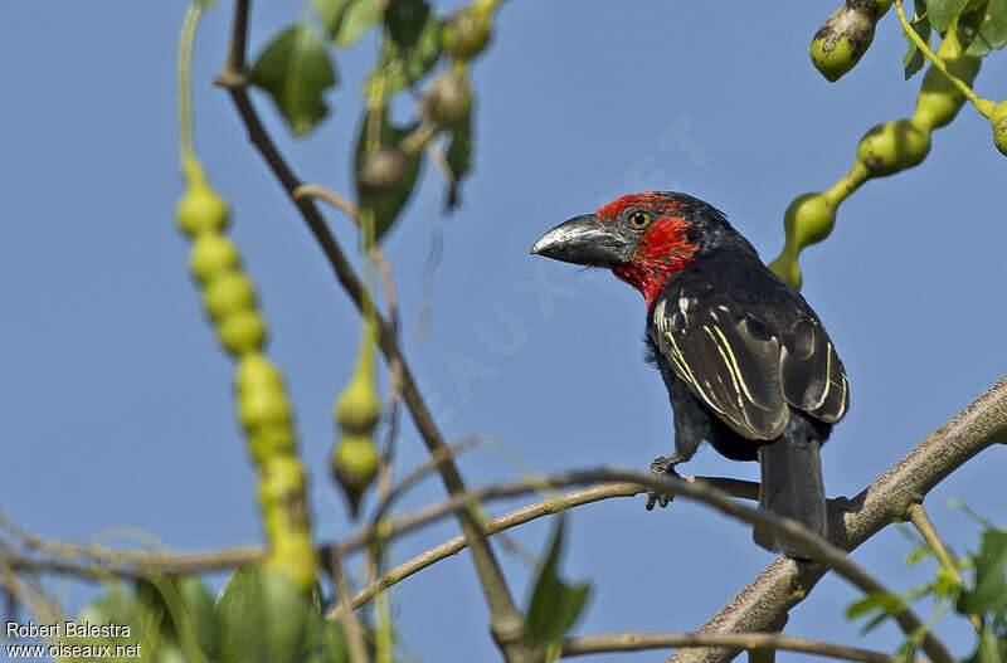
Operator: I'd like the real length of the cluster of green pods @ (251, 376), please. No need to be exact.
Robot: Around 15 cm, longest side.
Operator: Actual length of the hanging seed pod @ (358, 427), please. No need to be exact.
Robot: Roughly 6 cm at its longest.
